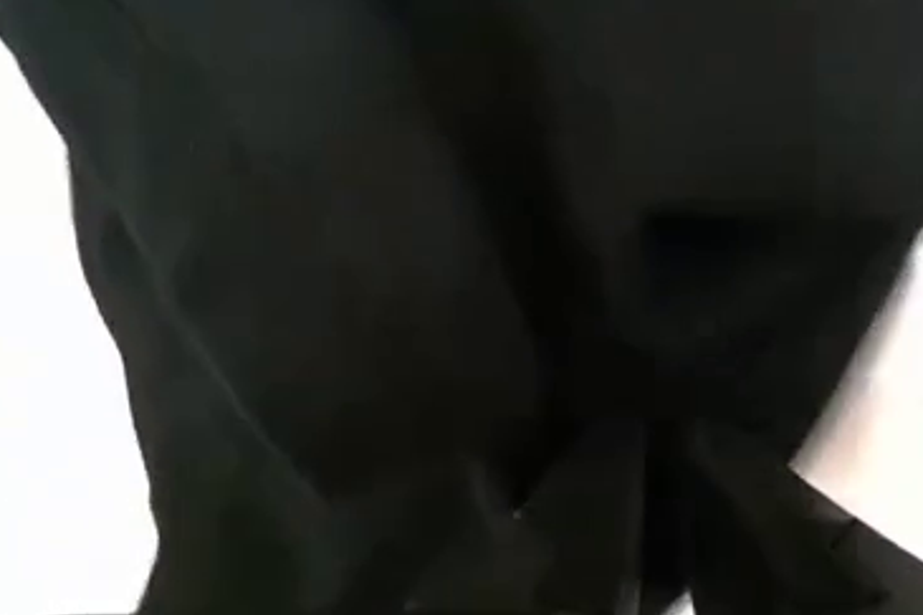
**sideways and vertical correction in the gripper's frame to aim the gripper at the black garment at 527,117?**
left: 0.018 m; up: 0.039 m

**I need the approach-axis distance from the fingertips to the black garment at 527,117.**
approx. 0.035 m

